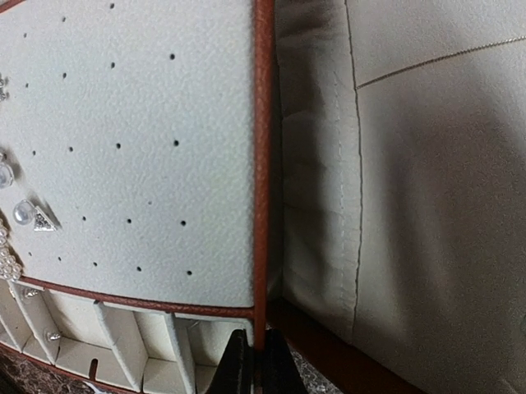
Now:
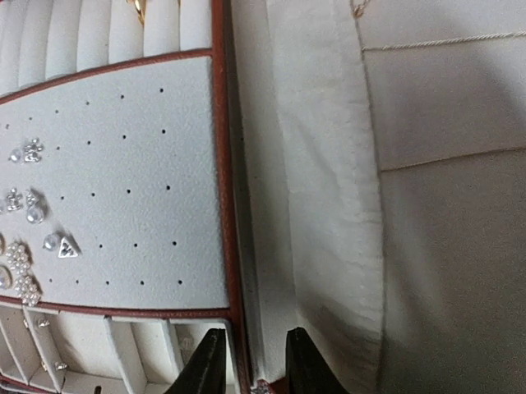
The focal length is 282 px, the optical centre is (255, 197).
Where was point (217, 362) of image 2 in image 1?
on the gripper
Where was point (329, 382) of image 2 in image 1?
on the gripper
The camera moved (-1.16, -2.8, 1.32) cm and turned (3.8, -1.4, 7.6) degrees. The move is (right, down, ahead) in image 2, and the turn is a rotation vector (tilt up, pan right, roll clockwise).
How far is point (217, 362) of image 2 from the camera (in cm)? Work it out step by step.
Same point in image 1: it moves with the camera, so can't triangulate
Estimated depth ≈ 7.9 cm
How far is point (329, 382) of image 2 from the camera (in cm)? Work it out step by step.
Same point in image 1: it moves with the camera, so can't triangulate
Estimated depth ≈ 5.9 cm
